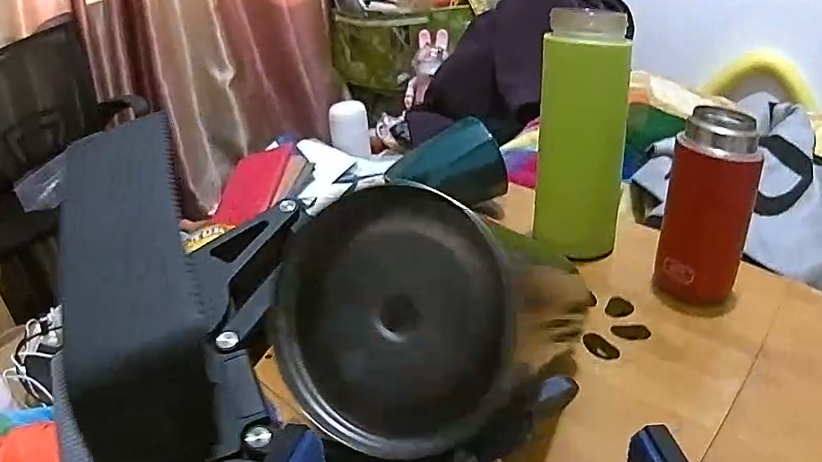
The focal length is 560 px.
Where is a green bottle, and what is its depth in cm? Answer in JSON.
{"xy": [584, 52], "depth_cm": 32.6}
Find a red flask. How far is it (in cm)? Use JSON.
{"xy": [714, 178], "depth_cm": 30.8}
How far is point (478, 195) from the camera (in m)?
0.45
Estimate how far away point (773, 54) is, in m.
1.45
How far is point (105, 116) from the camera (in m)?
1.32
